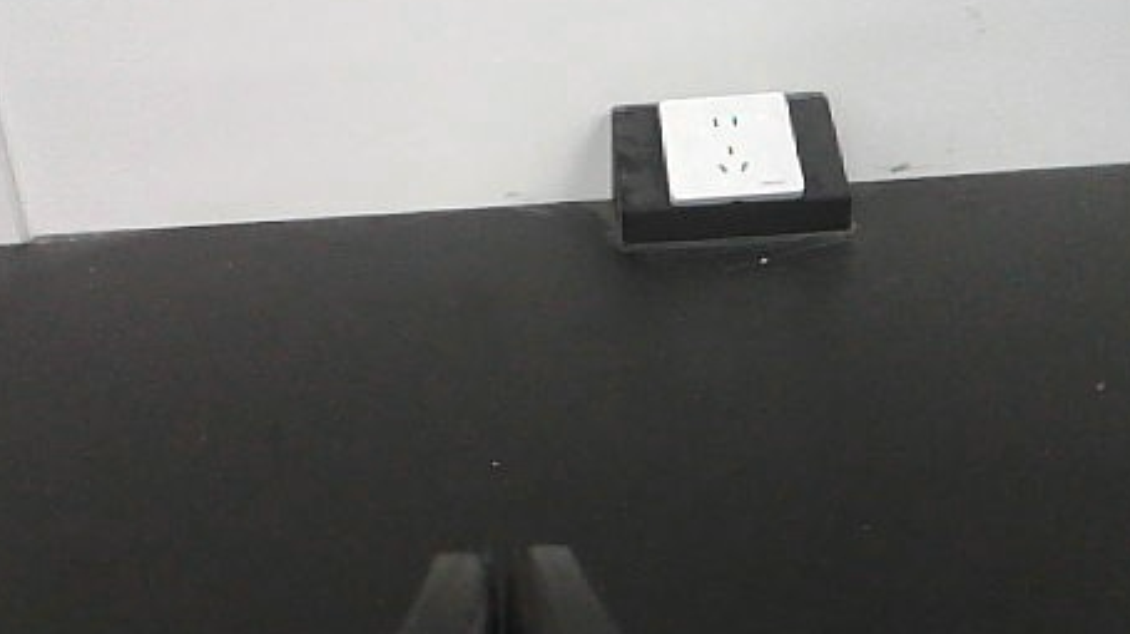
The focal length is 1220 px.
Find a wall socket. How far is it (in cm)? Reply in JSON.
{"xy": [730, 145], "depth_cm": 80.3}
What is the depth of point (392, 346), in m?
0.680
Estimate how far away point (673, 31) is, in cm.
82.2
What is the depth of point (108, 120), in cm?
84.2
